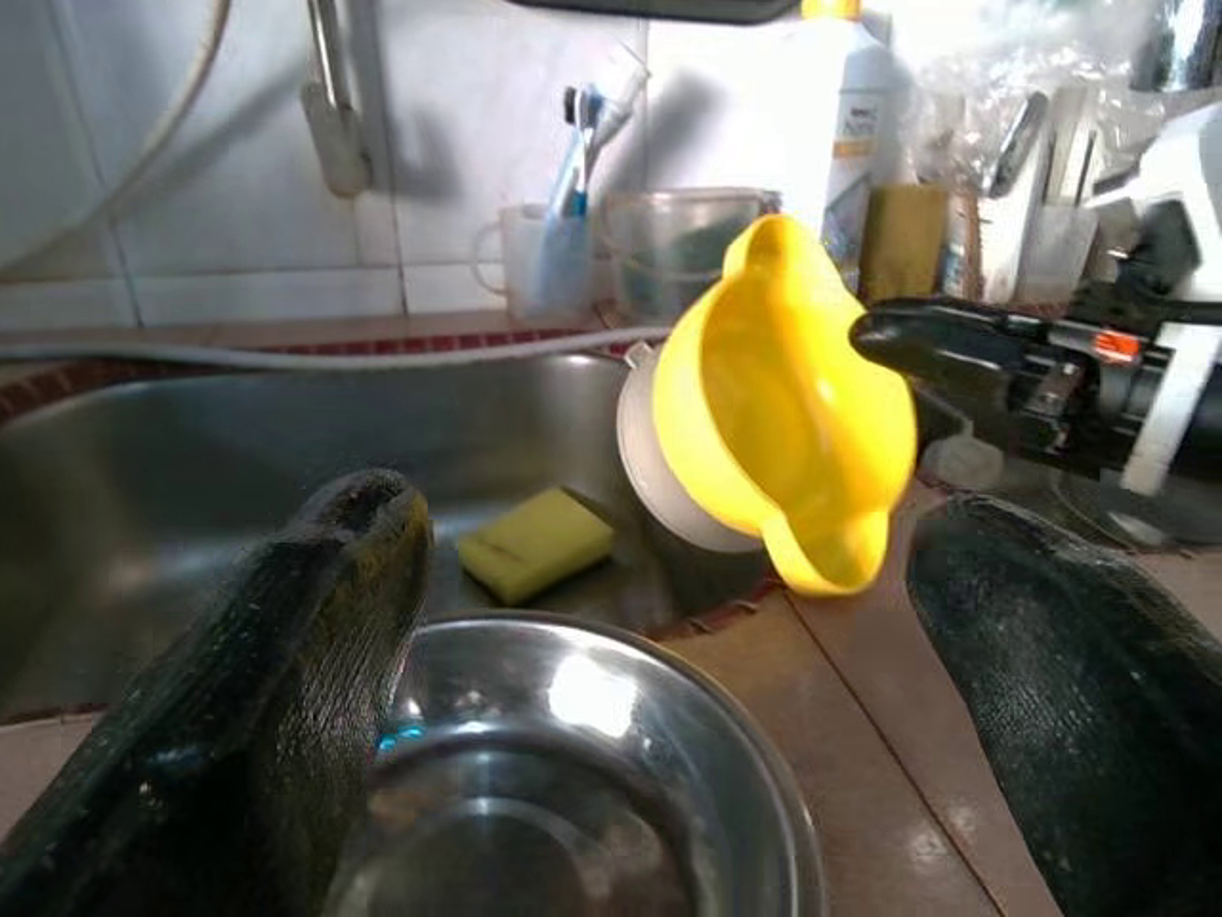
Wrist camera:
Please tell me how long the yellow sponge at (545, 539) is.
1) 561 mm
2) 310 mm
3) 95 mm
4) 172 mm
3
